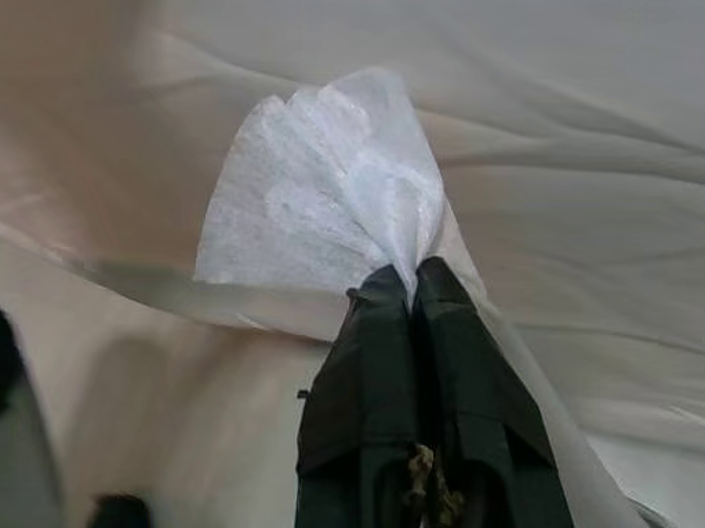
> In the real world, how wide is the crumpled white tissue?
0.044 m.
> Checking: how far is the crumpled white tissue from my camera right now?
0.117 m.
